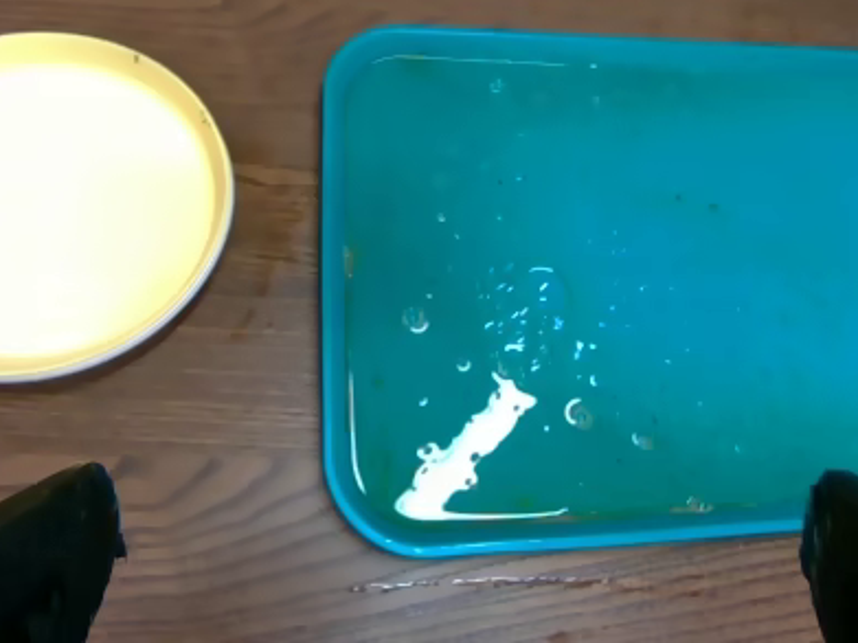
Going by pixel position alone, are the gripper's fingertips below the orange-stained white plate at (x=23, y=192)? Yes.
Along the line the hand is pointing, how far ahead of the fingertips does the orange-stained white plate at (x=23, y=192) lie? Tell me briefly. Estimated 26.9 cm.
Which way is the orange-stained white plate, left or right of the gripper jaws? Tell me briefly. Left for the orange-stained white plate.
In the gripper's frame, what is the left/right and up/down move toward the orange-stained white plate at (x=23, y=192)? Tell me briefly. The gripper should go 22.6 cm left and 6.2 cm down.
